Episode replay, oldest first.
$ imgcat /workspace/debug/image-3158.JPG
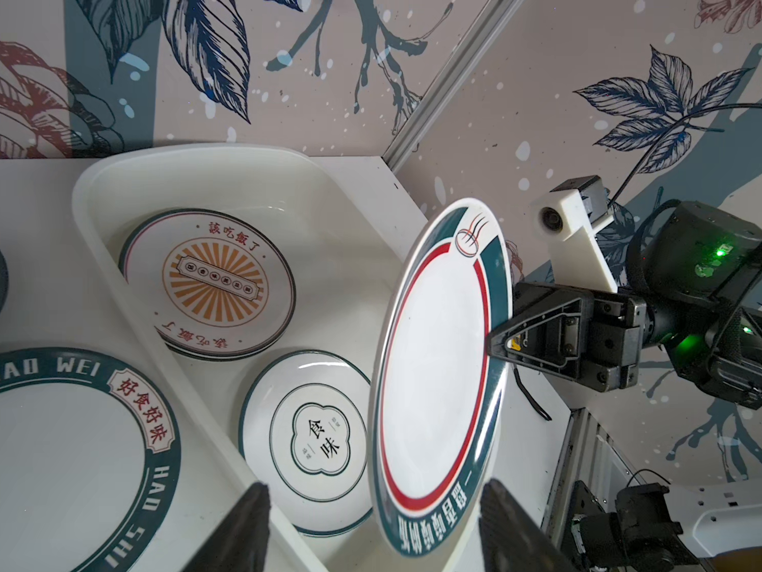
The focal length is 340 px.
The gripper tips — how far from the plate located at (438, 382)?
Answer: around 122 millimetres
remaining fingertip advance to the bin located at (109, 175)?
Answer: around 261 millimetres
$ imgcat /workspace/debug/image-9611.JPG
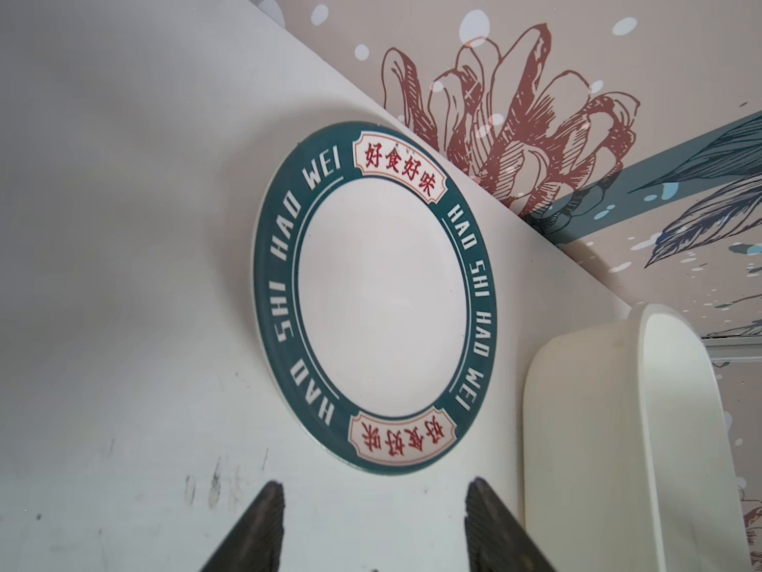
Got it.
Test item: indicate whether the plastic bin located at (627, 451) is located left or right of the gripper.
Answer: right
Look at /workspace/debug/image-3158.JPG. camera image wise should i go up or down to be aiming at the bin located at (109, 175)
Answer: up
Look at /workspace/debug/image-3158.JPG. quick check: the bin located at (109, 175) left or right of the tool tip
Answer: left
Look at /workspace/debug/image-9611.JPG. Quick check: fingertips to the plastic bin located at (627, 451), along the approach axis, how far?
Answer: around 81 millimetres
